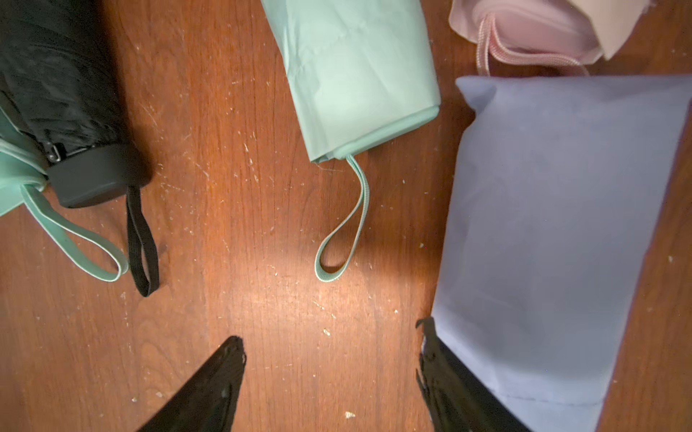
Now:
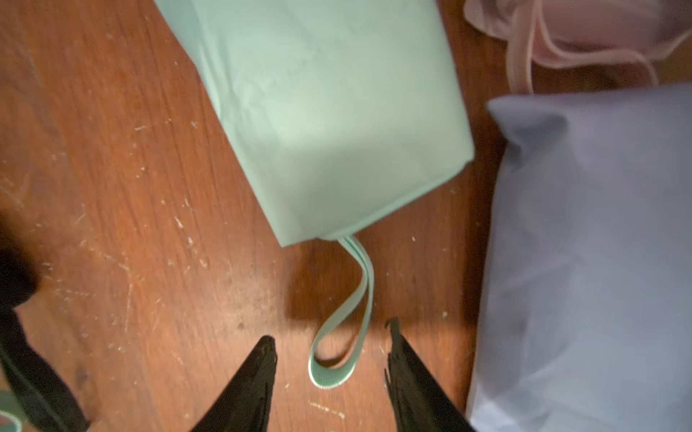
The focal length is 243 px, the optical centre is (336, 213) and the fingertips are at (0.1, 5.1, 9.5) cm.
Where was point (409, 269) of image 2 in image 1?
[398, 204]
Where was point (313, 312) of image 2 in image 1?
[323, 227]
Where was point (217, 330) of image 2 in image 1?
[256, 230]
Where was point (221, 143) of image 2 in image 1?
[283, 97]
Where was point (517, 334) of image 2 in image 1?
[459, 239]
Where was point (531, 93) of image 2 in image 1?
[487, 76]
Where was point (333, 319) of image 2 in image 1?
[336, 230]
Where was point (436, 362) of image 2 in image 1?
[411, 284]
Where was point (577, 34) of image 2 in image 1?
[529, 42]
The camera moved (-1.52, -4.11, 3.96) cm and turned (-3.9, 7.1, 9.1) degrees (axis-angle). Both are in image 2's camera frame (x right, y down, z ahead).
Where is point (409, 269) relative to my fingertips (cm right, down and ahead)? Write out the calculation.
Match in image 1: (398, 204)
Lens distortion: small
Corrected for the turn = (398, 204) rotated by (3.9, -7.1, -9.1) degrees = (364, 181)
Parallax in y = 181 - 269 = -88 px
Pixels from centre = 181 - 213 = -32 px
Depth = (focal length · move down - pixels from centre · move ahead) / parallax = (243 · (-4.11) - (-32) · 3.96) / (-88) = (-998.73 - (-126.72)) / (-88) = -872.01 / (-88) = 9.9 cm
Right of the camera ≈ 3.0 cm
Down from the camera ≈ 2.1 cm
Offset = (right, down, depth) - fingertips = (3.0, 2.1, 9.9) - (0.1, 5.1, 9.5) = (2.9, -3.0, 0.4) cm
Is that point where the fingertips would close? no
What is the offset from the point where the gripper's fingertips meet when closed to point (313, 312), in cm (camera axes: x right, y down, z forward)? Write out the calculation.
Match in image 1: (323, 227)
Lens distortion: small
Corrected for the turn = (323, 227) rotated by (3.9, -7.1, -9.1) degrees = (294, 215)
Parallax in y = 215 - 312 = -97 px
Pixels from centre = 215 - 213 = 2 px
Depth = (focal length · move down - pixels from centre · move ahead) / parallax = (243 · (-4.11) - 2 · 3.96) / (-97) = (-998.73 - 7.92) / (-97) = -1006.65 / (-97) = 10.4 cm
Right of the camera ≈ -1.0 cm
Down from the camera ≈ 4.0 cm
Offset = (right, down, depth) - fingertips = (-1.0, 4.0, 10.4) - (0.1, 5.1, 9.5) = (-1.1, -1.1, 0.9) cm
Is that point where the fingertips would close? maybe
